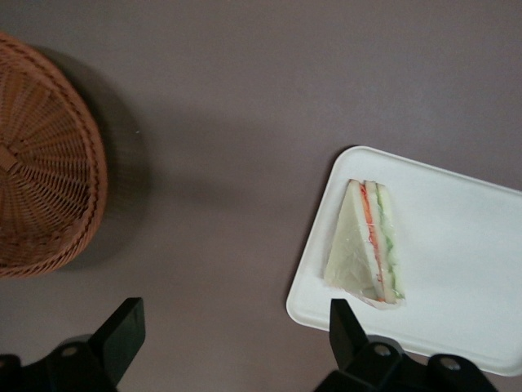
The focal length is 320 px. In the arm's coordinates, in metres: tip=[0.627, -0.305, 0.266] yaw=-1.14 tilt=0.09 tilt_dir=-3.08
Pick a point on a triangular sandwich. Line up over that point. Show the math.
Triangular sandwich: at (367, 242)
Going straight down, the gripper lands at: (259, 190)
Error right in the picture ≈ 0.124 m
Error up in the picture ≈ -0.045 m
Picture right, in the arm's axes = (cos(yaw), sin(yaw)) = (cos(-1.14), sin(-1.14)) = (0.418, -0.909)
Picture up, in the arm's axes = (-sin(yaw), cos(yaw)) = (0.909, 0.418)
Move = error right × picture right + error up × picture up = 0.124 × (0.418, -0.909) + (-0.045) × (0.909, 0.418) = (0.011, -0.132) m
Target = tip + move = (0.627, -0.305) + (0.011, -0.132) = (0.638, -0.437) m
Length of the move = √(0.011² + (-0.132)²) = 0.132 m
Lined up before moving (within 0.02 m)? 0.132 ≥ 0.02, so no
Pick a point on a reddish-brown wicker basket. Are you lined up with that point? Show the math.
Reddish-brown wicker basket: at (44, 162)
Going straight down, the gripper lands at: (259, 190)
Error right in the picture ≈ -0.270 m
Error up in the picture ≈ 0.040 m
Picture right, in the arm's axes = (cos(yaw), sin(yaw)) = (cos(-1.14), sin(-1.14)) = (0.418, -0.909)
Picture up, in the arm's axes = (-sin(yaw), cos(yaw)) = (0.909, 0.418)
Move = error right × picture right + error up × picture up = -0.270 × (0.418, -0.909) + 0.040 × (0.909, 0.418) = (-0.076, 0.262) m
Target = tip + move = (0.627, -0.305) + (-0.076, 0.262) = (0.551, -0.043) m
Length of the move = √((-0.076)² + 0.262²) = 0.273 m
Lined up (within 0.02 m)? 0.273 ≥ 0.02, so no
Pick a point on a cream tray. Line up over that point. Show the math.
Cream tray: at (465, 269)
Going straight down, the gripper lands at: (259, 190)
Error right in the picture ≈ 0.284 m
Error up in the picture ≈ -0.114 m
Picture right, in the arm's axes = (cos(yaw), sin(yaw)) = (cos(-1.14), sin(-1.14)) = (0.418, -0.909)
Picture up, in the arm's axes = (-sin(yaw), cos(yaw)) = (0.909, 0.418)
Move = error right × picture right + error up × picture up = 0.284 × (0.418, -0.909) + (-0.114) × (0.909, 0.418) = (0.015, -0.306) m
Target = tip + move = (0.627, -0.305) + (0.015, -0.306) = (0.642, -0.611) m
Length of the move = √(0.015² + (-0.306)²) = 0.306 m
Lined up before moving (within 0.02 m)? 0.306 ≥ 0.02, so no
